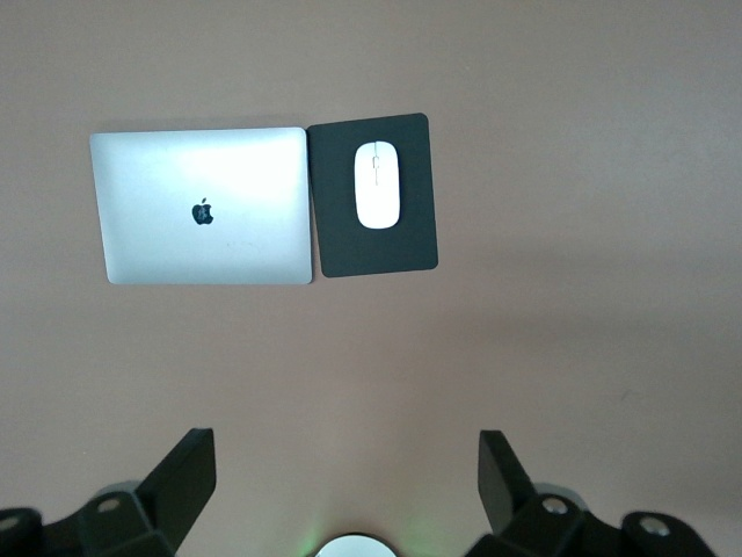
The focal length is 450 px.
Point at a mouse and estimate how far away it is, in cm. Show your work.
Location: (377, 163)
Edge pixels: (377, 140), (377, 229)
Size in pixels = 229 − 140 = 89 px
True size ≈ 11.6 cm
Distance = focal length × true size ÷ size in pixels = 450 × 11.6 ÷ 89 = 58.7 cm
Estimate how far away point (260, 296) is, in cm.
65.0
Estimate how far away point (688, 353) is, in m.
0.63
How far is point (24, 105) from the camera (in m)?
0.62
